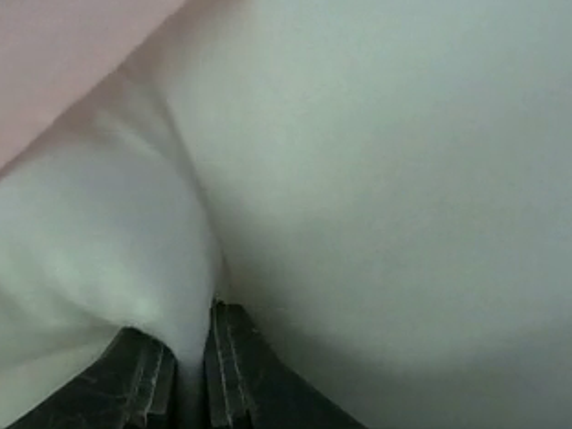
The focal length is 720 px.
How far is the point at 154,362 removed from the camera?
0.101 meters

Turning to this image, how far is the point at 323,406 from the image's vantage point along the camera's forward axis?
8.7cm

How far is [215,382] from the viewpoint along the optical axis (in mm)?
94

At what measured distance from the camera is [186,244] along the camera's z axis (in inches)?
4.99

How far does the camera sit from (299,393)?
0.298ft

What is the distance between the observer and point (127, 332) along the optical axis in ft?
0.372
